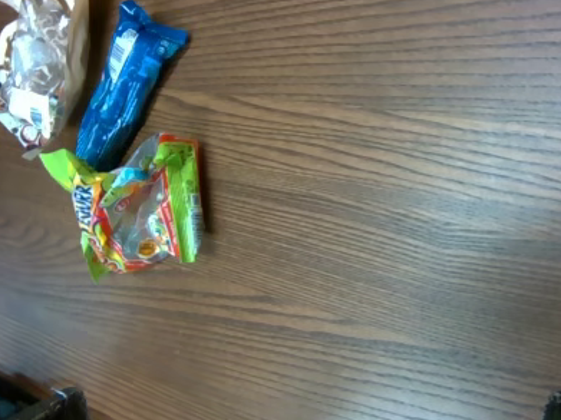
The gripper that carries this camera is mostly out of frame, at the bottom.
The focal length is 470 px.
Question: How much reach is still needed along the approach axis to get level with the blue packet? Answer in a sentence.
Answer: The along-axis distance from the fingertips to the blue packet works out to 36 centimetres.

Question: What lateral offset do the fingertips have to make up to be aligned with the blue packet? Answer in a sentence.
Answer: Measured left/right from the fingertips, the blue packet sits 14 centimetres left.

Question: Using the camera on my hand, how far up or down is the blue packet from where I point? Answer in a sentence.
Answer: In the wrist view, the vertical jog that puts the tool tip in line with the blue packet is 6 centimetres up.

